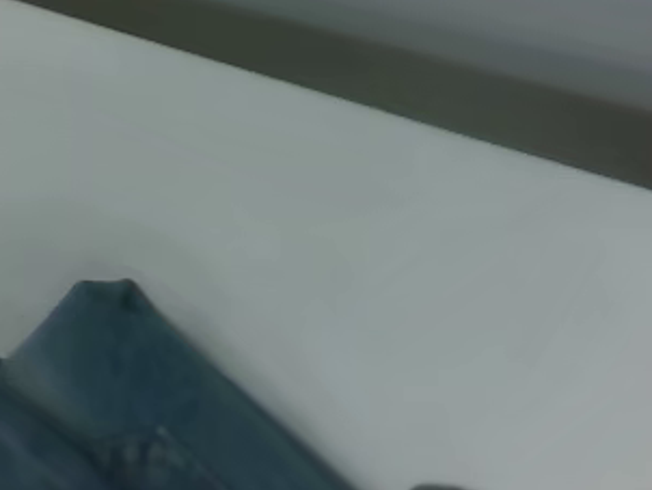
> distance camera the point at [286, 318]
Approx. 46.6 cm.
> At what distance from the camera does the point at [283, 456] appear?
Approx. 44.6 cm.
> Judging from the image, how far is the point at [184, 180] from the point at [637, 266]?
Approx. 16.4 cm.
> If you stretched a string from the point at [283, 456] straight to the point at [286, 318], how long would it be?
Approx. 5.0 cm.
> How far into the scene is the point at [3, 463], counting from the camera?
Approx. 45.9 cm.
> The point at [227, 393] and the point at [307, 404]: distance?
Approx. 2.8 cm.
